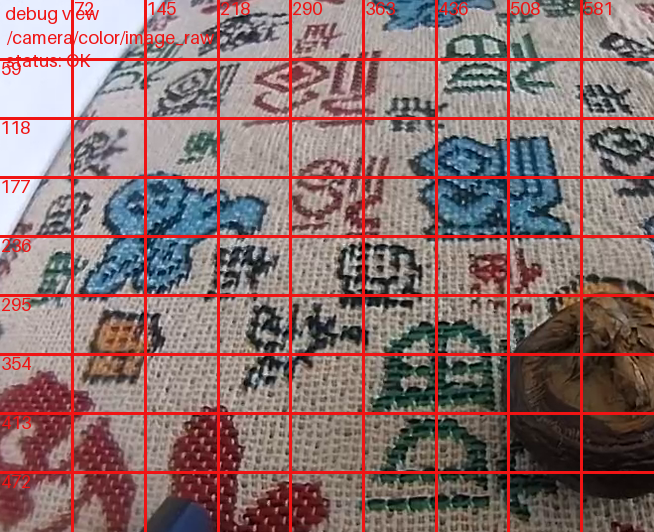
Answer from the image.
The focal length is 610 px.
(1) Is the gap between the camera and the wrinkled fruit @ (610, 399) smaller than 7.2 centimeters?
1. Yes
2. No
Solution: 2. No
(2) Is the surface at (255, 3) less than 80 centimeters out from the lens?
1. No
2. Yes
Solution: 2. Yes
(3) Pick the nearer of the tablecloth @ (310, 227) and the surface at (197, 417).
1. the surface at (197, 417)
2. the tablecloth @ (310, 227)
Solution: 1. the surface at (197, 417)
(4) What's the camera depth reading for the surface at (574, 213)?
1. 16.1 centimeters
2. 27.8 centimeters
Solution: 1. 16.1 centimeters
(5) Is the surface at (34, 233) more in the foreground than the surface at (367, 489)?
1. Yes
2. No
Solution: 2. No
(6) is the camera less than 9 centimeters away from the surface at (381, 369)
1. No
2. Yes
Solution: 1. No
